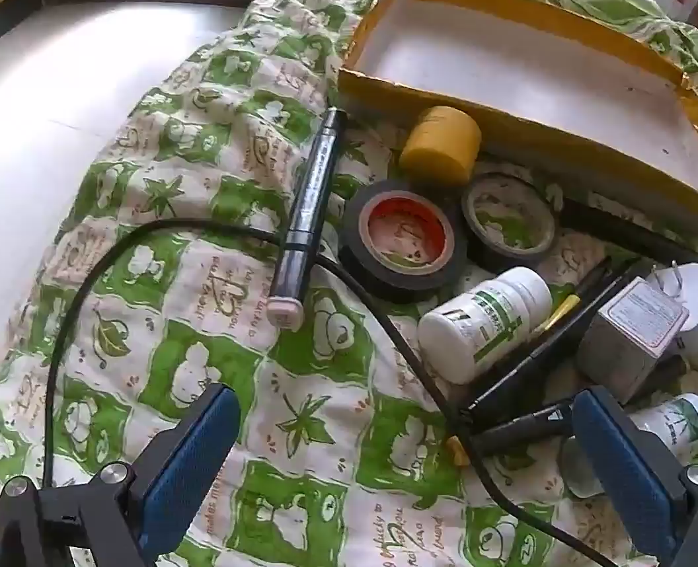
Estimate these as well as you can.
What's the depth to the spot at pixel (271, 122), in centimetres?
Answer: roughly 21.5 cm
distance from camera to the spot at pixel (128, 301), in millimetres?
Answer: roughly 161 mm
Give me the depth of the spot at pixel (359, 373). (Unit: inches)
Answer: roughly 6.2 in
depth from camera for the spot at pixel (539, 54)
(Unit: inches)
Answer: roughly 11.6 in
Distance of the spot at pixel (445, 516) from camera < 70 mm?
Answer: no
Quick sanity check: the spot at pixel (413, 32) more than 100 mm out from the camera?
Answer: yes
